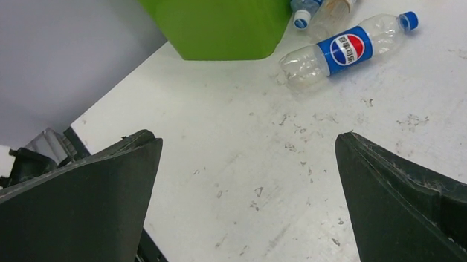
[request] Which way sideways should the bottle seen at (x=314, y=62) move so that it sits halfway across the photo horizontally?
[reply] left
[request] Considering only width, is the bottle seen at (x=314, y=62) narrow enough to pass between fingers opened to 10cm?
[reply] yes
